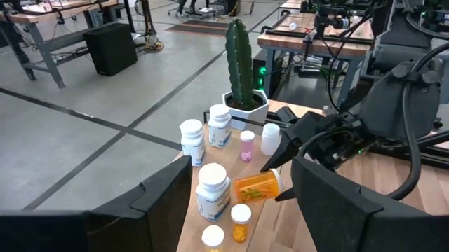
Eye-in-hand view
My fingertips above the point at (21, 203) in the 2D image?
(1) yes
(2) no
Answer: 1
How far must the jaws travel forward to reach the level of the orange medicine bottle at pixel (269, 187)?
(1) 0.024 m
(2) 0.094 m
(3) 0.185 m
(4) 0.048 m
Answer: 3
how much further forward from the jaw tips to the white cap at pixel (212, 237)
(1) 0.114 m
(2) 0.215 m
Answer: 1
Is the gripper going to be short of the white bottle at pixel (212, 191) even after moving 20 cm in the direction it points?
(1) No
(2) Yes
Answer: 1
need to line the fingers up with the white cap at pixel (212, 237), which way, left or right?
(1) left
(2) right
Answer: 1
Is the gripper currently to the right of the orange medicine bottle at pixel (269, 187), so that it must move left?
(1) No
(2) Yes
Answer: 1
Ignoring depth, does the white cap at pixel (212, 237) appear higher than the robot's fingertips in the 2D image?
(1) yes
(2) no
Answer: 2
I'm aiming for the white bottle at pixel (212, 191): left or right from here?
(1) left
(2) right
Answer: 1
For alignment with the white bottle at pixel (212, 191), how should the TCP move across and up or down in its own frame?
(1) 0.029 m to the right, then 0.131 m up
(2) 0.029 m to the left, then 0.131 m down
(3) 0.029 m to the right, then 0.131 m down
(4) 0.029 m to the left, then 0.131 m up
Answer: 2
